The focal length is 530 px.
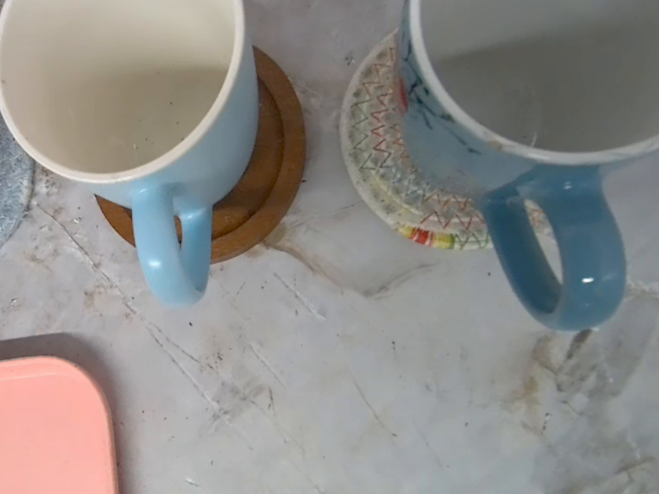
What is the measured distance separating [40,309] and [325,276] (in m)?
0.15

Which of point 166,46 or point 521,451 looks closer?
point 166,46

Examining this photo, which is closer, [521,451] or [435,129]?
[435,129]

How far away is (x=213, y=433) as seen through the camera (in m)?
0.24

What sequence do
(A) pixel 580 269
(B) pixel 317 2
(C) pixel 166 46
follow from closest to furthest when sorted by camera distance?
(A) pixel 580 269 < (C) pixel 166 46 < (B) pixel 317 2

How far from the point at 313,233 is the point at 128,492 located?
0.15 metres

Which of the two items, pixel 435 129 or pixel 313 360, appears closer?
pixel 435 129

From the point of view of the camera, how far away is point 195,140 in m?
0.15

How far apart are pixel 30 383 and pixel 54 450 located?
1.34 inches

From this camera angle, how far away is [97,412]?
0.790 feet

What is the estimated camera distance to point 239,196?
0.25 m

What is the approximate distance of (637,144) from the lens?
153mm

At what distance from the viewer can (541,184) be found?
6.66 inches

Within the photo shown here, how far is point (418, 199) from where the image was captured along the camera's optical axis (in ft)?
0.84

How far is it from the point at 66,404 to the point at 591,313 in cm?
21.8

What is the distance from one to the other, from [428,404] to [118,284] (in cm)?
15.4

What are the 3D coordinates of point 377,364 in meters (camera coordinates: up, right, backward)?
(-0.050, 0.018, -0.251)

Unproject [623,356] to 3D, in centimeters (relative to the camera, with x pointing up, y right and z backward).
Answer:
(-4.2, 11.2, -25.5)

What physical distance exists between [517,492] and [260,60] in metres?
0.21

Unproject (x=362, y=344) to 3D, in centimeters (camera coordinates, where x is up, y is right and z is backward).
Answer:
(-4.2, 1.2, -25.2)

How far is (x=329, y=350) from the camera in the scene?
25.1 centimetres

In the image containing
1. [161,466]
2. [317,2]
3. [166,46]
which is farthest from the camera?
[317,2]

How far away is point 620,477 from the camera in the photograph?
249 mm
